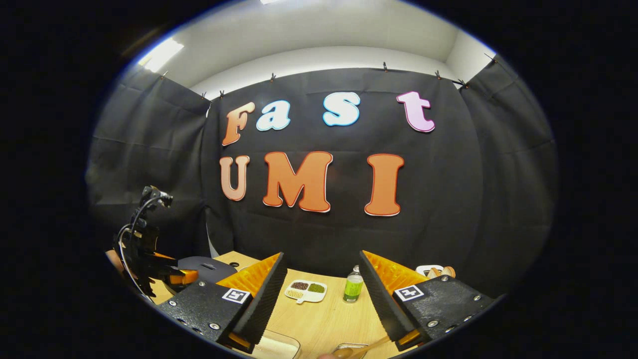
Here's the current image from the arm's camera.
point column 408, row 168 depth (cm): 60.5
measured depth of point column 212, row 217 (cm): 88.6
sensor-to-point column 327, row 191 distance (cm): 69.5
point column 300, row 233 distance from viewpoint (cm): 72.6
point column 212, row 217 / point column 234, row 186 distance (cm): 34.6
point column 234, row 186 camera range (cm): 83.8
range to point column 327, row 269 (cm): 68.0
